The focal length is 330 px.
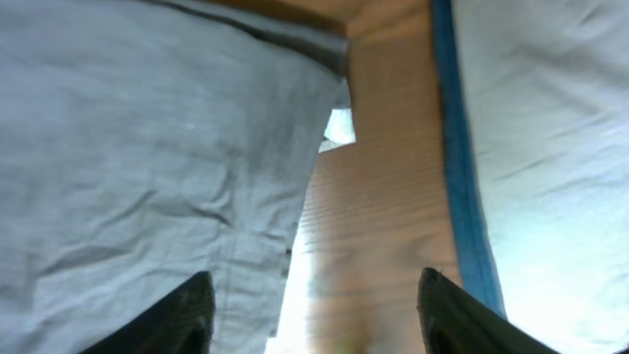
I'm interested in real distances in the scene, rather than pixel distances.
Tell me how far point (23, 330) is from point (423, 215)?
0.356 meters

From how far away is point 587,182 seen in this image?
28.2 centimetres

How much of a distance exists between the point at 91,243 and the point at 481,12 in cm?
32.6

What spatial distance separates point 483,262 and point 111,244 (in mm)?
334

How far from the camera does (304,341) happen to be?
1.077ft

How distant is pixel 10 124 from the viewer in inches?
8.31

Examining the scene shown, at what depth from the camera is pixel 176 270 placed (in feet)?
0.898

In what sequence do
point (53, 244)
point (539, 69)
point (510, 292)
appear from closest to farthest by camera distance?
point (539, 69) → point (53, 244) → point (510, 292)

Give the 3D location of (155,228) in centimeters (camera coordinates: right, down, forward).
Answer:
(-12.6, 4.1, 25.6)

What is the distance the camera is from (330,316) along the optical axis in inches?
12.64

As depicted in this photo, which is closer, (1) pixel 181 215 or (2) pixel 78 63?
(2) pixel 78 63

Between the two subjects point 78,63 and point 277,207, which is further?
point 277,207

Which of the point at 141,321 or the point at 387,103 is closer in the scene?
the point at 141,321

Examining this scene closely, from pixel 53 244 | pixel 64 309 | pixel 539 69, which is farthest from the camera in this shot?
pixel 64 309

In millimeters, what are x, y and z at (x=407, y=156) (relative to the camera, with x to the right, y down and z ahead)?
(76, -17, 269)

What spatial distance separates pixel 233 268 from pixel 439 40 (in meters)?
0.242

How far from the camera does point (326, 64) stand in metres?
0.231

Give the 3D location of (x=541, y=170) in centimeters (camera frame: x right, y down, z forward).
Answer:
(18.7, -0.5, 26.7)

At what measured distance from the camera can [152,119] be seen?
0.225 meters

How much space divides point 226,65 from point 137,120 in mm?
73

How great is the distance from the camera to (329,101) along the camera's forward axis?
0.241 meters

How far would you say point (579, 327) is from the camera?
37.0cm

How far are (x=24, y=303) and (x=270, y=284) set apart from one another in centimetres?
19.9
